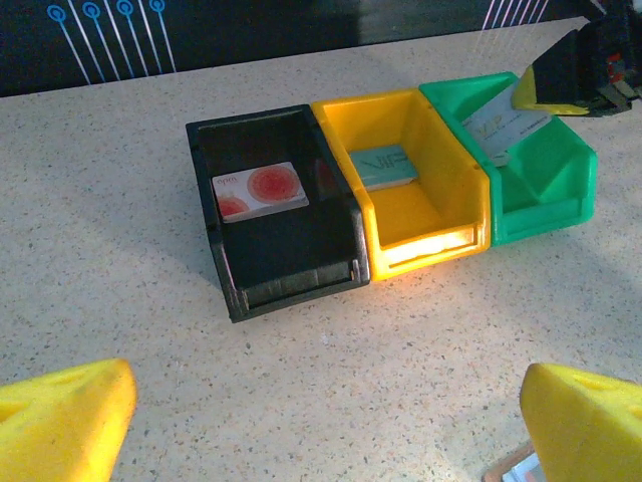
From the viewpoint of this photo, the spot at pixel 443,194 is 0.399 meters away.
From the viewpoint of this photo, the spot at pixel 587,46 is 0.296 meters away.
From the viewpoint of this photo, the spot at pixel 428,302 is 0.357 meters away.
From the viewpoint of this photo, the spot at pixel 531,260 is 0.390 meters away.
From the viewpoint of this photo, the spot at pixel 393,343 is 0.333 meters away.
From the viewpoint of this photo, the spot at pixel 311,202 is 0.402 meters away.
